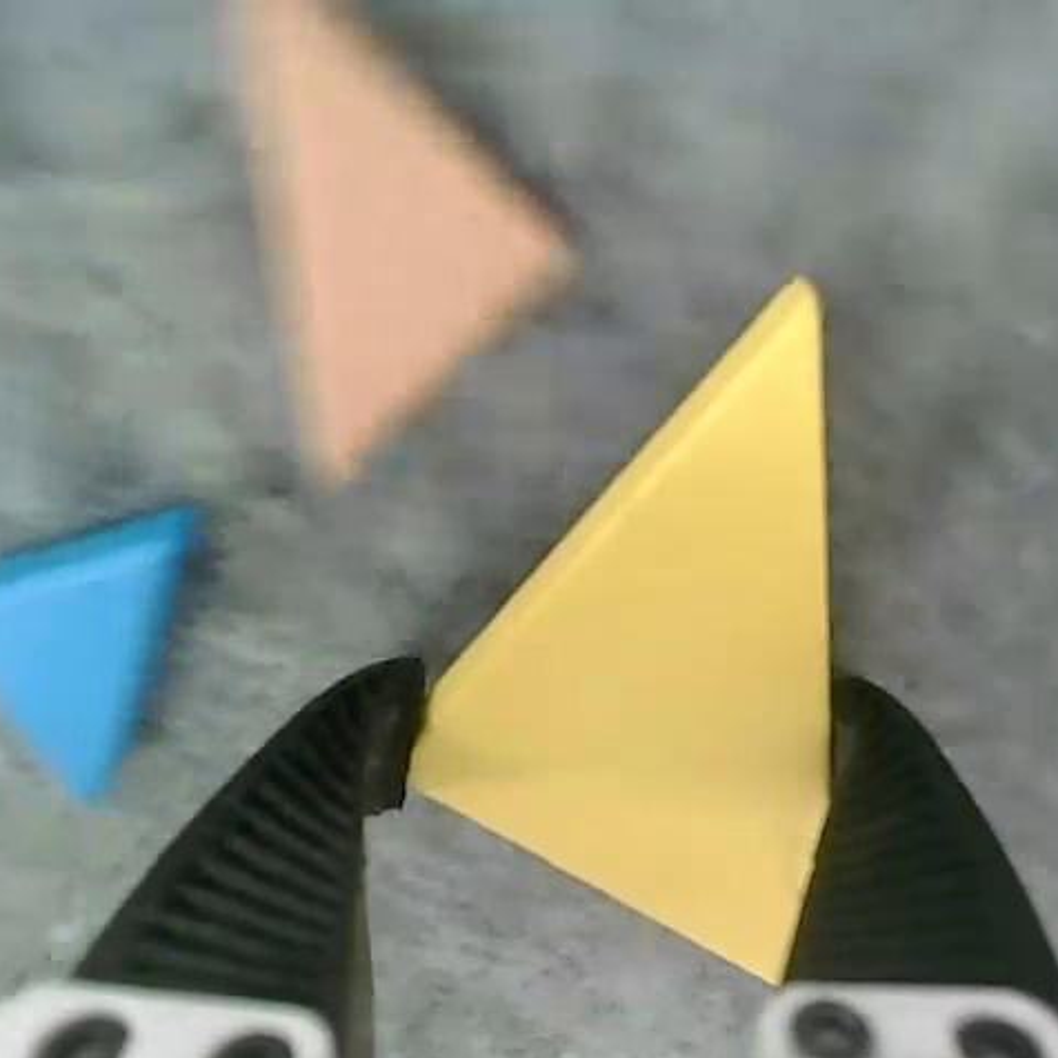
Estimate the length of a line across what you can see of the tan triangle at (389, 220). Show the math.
Physical span: about 2.6 cm
Opposite edges: (266, 244), (530, 194)
Span in pixels = sqrt((530 - 266)^2 + (244 - 194)^2) = 269 px
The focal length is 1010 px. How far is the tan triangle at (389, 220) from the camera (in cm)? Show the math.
Depth = focal length * physical span / span in pixels = 1010 * 2.6 / 269 = 9.8 cm
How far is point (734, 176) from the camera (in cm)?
8.9
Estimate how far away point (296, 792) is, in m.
0.10
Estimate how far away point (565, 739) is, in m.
0.12
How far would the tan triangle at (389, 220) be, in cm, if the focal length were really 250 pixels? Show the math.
Depth = focal length * physical span / span in pixels = 250 * 2.6 / 269 = 2.4 cm
